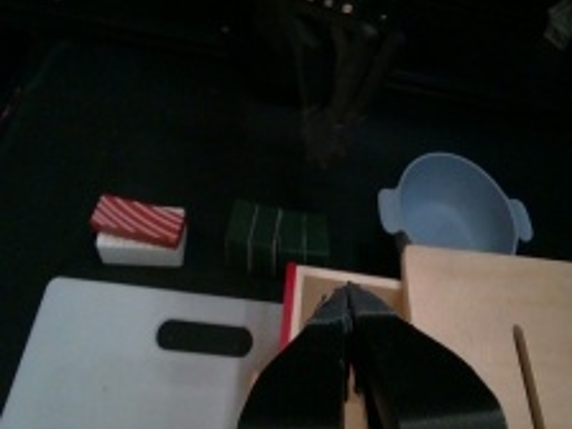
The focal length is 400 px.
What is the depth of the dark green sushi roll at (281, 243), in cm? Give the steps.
True span ≈ 9.6 cm
Edges: (225, 234), (328, 252)
Apparent span = √((328 − 225)² + (252 − 234)²) = 105 px
Distance = focal length × true span / apparent span = 400 × 9.6 / 105 = 36.6 cm
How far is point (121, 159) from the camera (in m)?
0.429
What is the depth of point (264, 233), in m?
0.367
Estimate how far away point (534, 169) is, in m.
0.533
